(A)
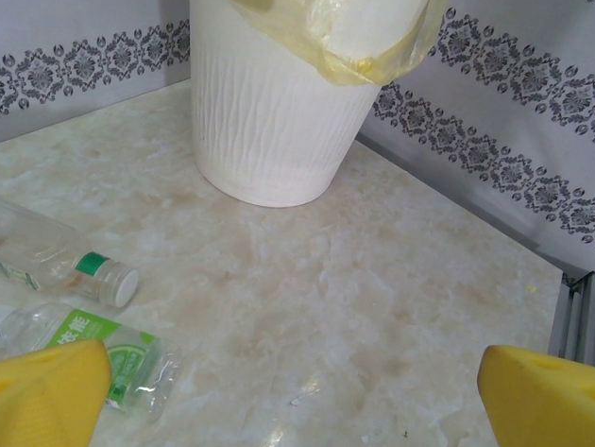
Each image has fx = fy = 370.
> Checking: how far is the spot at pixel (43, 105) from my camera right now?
~49.0 cm
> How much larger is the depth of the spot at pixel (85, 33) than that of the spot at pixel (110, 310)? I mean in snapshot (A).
~11.6 cm
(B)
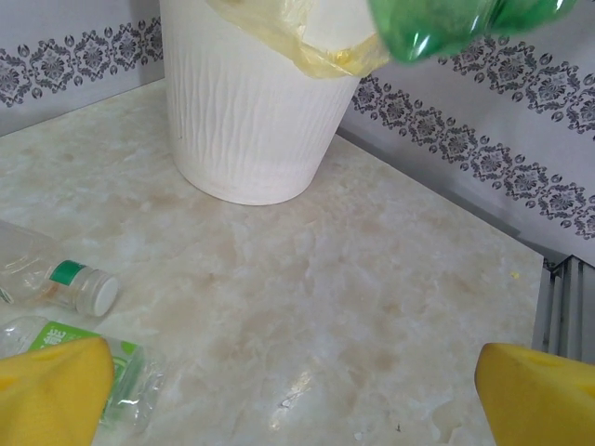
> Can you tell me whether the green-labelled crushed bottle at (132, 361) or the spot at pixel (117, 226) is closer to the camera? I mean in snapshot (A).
the green-labelled crushed bottle at (132, 361)
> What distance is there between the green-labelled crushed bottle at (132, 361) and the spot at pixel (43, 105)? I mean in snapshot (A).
~39.7 cm
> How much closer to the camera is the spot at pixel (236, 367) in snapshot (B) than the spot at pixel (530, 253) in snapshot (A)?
24.0 cm
